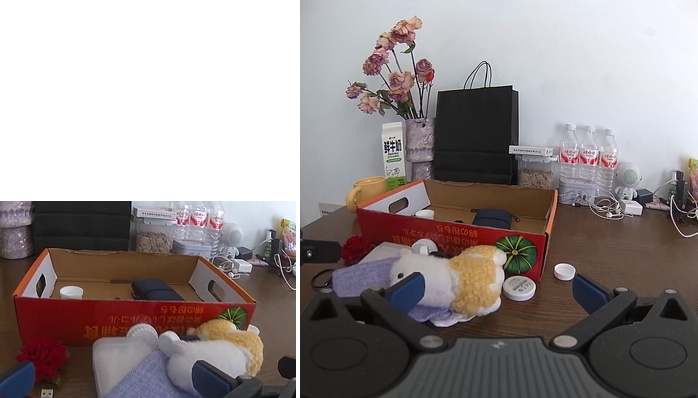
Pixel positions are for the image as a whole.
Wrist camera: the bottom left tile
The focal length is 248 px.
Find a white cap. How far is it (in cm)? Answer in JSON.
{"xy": [71, 291], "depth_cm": 43.0}
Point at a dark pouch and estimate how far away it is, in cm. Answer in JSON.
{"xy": [155, 289], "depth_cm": 42.6}
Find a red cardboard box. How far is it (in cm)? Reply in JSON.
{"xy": [134, 319], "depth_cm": 30.3}
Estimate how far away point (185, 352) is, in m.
0.220
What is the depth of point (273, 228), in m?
0.784
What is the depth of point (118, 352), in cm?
24.4
